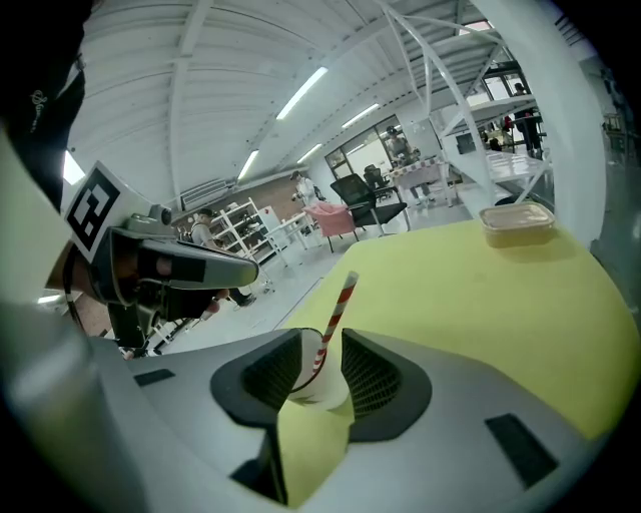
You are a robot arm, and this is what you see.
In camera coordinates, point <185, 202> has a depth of 297 centimeters.
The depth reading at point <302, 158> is 472 centimeters.
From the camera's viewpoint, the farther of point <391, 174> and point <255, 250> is point <255, 250>.
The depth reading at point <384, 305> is 26 centimeters.
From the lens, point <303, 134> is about 386 centimeters away.
